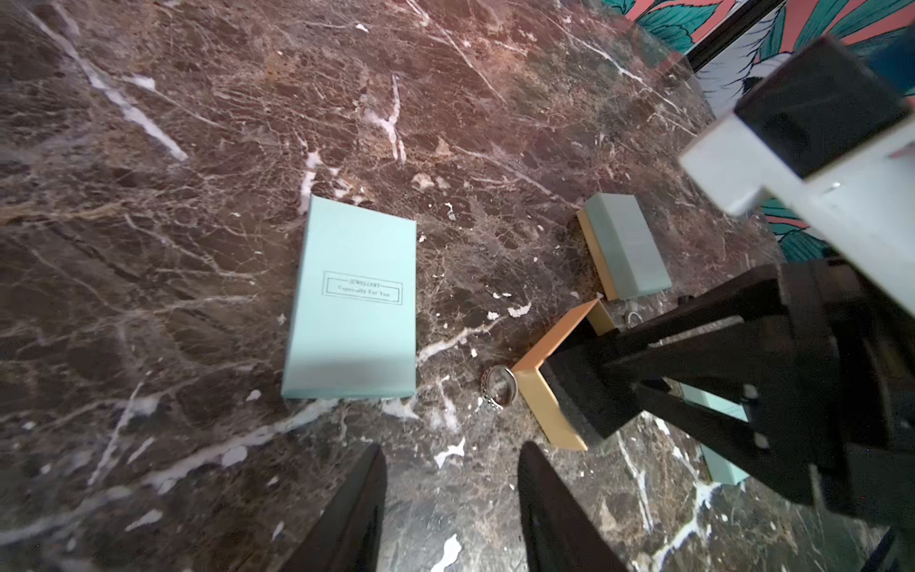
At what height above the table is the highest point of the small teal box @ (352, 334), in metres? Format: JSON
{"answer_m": 0.028}
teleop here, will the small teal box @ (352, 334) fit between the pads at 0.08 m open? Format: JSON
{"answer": true}
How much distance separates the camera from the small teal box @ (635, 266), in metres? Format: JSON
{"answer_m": 0.244}
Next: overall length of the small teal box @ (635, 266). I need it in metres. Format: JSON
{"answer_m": 0.081}
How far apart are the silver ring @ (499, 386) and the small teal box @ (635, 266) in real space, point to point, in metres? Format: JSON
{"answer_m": 0.143}
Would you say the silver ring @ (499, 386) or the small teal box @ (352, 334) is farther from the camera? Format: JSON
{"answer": "silver ring"}
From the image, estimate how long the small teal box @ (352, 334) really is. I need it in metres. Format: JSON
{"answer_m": 0.080}
